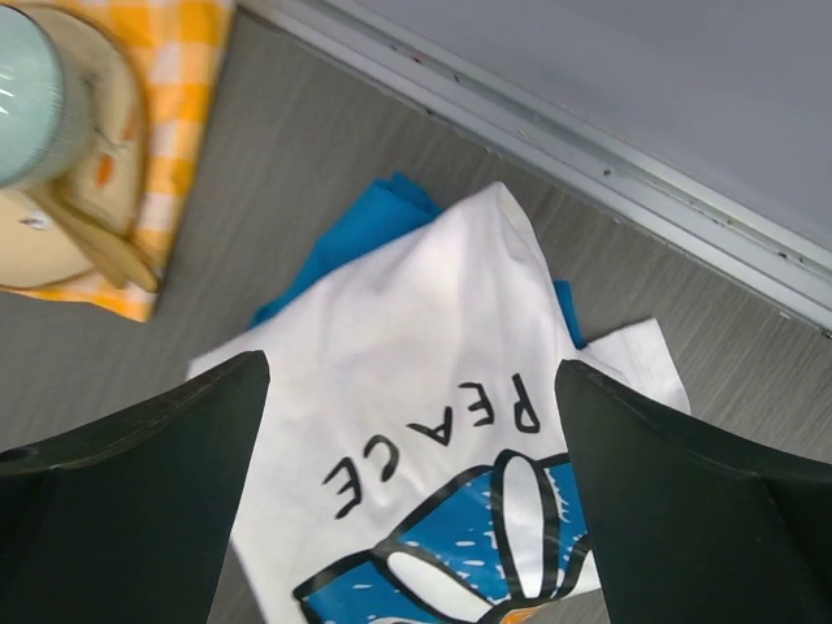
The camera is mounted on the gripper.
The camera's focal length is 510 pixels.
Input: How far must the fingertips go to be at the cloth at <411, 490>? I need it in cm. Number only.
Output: 14.0
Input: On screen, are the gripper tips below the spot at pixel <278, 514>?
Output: no
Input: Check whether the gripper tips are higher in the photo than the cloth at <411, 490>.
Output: yes
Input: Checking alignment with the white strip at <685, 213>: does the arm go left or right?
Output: right
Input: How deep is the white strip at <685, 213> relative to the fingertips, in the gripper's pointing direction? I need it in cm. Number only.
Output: 15.5
